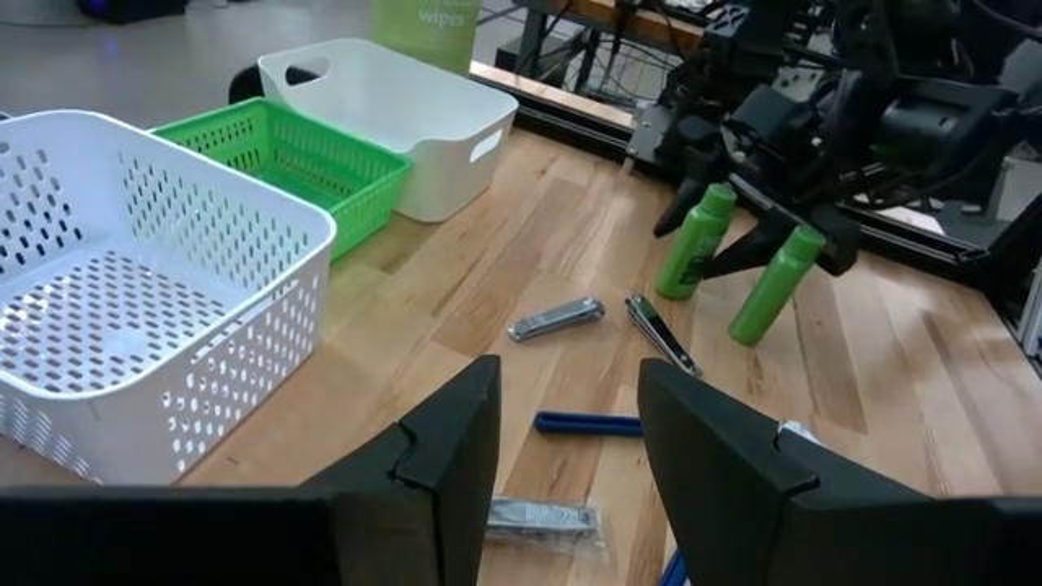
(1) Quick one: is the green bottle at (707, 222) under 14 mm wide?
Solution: no
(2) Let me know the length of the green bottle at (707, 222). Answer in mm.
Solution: 100 mm
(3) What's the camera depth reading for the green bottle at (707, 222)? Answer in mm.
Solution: 399 mm
